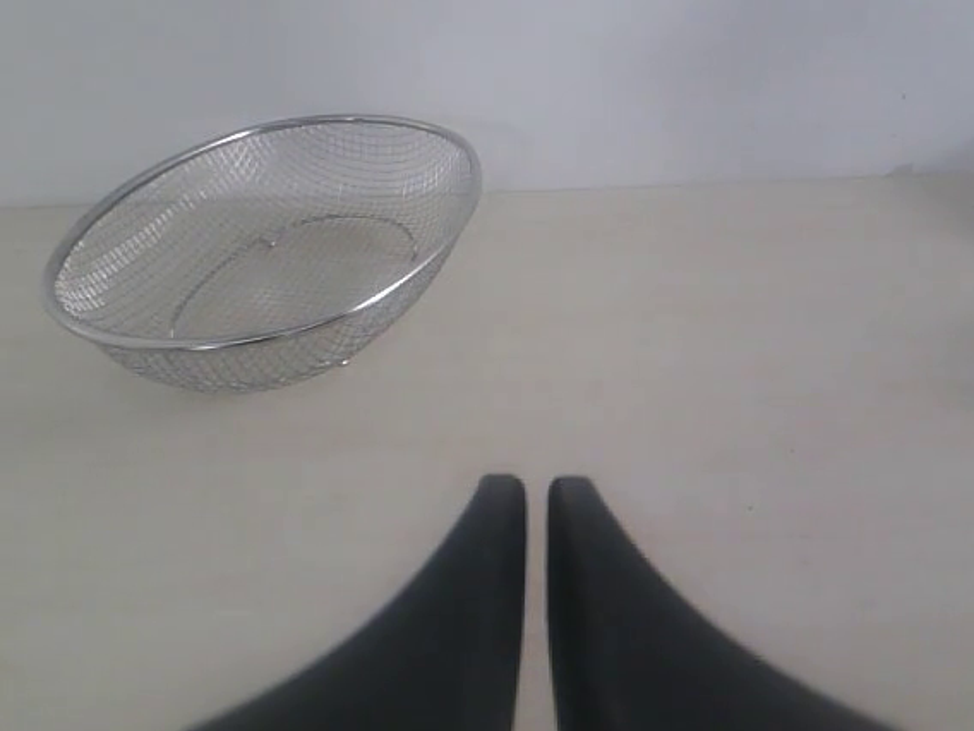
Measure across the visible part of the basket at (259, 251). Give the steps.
True size ≈ 24.9 cm
Opposite edges: (65, 327), (480, 181)
Size in the image = sqrt((480 - 65)^2 + (327 - 181)^2) = 440 px
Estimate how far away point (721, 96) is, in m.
0.638
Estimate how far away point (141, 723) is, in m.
0.298
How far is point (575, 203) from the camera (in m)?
0.659
